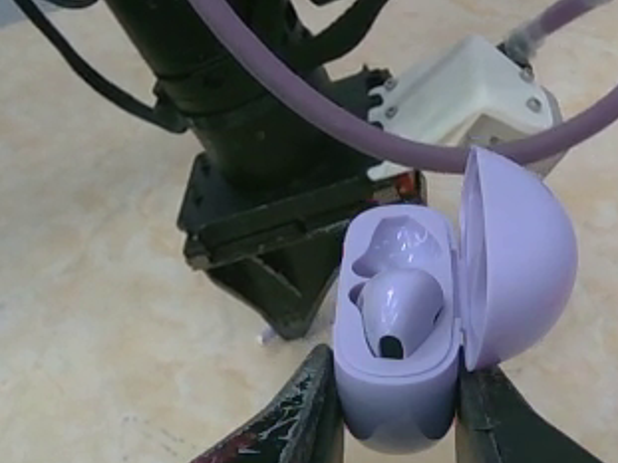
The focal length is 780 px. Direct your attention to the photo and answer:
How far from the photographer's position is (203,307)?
423 mm

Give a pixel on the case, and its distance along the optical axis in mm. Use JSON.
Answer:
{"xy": [400, 400], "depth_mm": 117}

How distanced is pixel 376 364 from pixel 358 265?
2.5cm

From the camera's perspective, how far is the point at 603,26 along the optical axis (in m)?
0.610

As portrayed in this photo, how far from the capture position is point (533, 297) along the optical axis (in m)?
0.111

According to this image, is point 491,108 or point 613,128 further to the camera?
point 613,128

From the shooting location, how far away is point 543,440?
0.093 m

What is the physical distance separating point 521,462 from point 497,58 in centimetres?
22.5

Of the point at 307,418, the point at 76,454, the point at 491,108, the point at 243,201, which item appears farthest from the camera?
the point at 76,454

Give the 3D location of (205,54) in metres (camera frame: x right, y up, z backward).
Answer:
(-0.033, 0.059, -0.269)

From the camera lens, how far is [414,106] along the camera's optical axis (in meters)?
0.289

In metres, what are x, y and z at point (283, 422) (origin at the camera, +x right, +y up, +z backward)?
(-0.003, -0.025, -0.104)

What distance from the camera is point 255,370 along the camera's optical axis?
1.273 ft

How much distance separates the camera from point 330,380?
0.126 m

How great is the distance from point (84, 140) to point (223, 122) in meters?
0.288

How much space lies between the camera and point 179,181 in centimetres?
50.4

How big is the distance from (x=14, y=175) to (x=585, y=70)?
401 millimetres

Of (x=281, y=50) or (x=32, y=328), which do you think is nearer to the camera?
(x=281, y=50)
